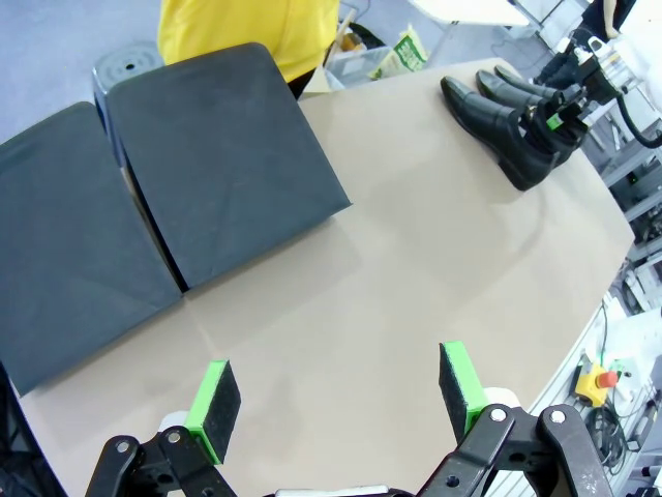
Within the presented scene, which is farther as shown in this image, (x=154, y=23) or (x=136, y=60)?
(x=154, y=23)

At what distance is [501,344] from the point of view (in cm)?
51.2

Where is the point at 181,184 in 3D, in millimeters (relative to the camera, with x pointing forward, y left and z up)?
(365, 159, 72)

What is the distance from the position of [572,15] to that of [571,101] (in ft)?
14.084

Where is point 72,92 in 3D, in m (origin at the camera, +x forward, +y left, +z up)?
(1.377, 1.261, 0.778)

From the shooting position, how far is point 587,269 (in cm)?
63.9

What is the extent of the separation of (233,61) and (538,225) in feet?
1.909

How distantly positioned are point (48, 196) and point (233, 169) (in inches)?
8.10

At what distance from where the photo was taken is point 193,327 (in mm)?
399

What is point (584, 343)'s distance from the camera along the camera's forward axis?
734mm

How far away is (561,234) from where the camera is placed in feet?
2.124

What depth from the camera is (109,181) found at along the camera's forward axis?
1.088 feet

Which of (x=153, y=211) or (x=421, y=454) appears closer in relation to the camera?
(x=153, y=211)

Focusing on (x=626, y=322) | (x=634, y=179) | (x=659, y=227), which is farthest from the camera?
(x=634, y=179)

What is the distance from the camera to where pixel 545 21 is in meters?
3.545

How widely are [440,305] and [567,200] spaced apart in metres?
0.445

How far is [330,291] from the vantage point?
1.524 ft

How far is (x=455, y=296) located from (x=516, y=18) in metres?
1.194

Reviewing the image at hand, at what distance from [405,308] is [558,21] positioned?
4844 mm

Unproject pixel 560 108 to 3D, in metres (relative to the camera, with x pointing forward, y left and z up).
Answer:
(0.560, -0.407, 0.265)

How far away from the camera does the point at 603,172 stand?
234.4 centimetres

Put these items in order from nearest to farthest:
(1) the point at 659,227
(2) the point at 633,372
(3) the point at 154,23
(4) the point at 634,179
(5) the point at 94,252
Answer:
1. (5) the point at 94,252
2. (2) the point at 633,372
3. (3) the point at 154,23
4. (1) the point at 659,227
5. (4) the point at 634,179
